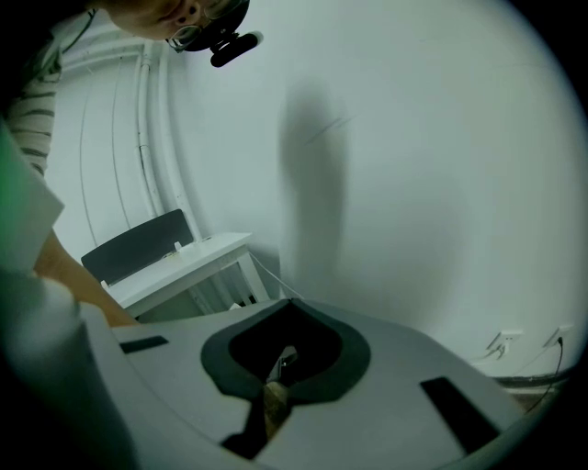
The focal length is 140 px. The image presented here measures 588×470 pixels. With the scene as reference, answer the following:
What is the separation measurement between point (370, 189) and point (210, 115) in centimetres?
95.2

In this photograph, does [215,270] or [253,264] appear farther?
[253,264]

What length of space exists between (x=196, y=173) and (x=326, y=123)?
1109 millimetres

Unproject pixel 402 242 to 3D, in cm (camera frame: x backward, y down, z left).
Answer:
(-27.8, 2.2, -26.1)

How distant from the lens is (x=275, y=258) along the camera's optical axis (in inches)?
28.06

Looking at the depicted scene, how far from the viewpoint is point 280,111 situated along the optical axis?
339mm

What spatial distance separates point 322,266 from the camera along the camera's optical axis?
0.500m

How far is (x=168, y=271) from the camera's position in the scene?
373 millimetres

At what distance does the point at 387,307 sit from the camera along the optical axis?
1.214 ft

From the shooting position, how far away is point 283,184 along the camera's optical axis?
46.0 centimetres

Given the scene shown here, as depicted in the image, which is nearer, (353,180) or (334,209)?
(353,180)

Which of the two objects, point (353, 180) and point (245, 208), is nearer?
point (353, 180)

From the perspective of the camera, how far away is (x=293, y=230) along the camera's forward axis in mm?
527

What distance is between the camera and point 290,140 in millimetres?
365

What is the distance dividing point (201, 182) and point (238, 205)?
56.0 centimetres

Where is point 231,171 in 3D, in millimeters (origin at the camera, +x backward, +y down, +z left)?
(-658, -325, 319)

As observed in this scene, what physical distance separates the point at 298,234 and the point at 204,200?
91.8 cm

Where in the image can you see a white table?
(184, 262)
